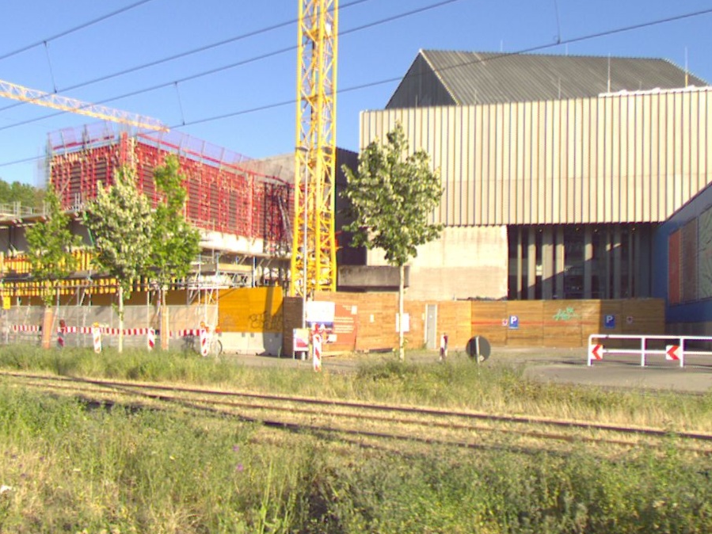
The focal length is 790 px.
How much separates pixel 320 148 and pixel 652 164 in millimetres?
23094

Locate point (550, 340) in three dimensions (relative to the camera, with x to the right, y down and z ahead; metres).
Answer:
(10.33, 3.84, 43.41)

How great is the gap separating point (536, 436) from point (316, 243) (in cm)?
4400

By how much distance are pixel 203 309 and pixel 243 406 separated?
65.5 ft

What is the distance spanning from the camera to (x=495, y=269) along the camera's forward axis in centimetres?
5883

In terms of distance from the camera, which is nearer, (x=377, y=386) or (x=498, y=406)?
(x=498, y=406)

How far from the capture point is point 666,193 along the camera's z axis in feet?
186

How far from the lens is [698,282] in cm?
4263

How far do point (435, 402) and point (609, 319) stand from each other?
2937 cm

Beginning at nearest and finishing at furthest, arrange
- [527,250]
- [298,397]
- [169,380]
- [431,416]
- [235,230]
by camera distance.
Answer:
[431,416]
[298,397]
[169,380]
[235,230]
[527,250]

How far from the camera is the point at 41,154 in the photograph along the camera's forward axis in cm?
4953

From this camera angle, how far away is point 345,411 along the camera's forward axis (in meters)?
13.8

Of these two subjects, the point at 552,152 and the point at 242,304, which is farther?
the point at 552,152

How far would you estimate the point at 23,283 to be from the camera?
4375 cm

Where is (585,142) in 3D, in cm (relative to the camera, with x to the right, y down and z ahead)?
(1615, -856, 5804)

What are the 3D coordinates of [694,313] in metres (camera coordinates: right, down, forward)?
(17.96, 2.44, 43.80)

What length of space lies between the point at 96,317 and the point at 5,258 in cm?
1706

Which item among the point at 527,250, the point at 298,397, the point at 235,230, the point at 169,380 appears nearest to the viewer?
the point at 298,397

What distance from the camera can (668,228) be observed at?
52.3 meters

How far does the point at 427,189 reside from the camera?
17719 mm

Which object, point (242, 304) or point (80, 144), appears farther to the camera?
point (80, 144)

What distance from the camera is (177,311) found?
3820cm

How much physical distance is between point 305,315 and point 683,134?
118 feet
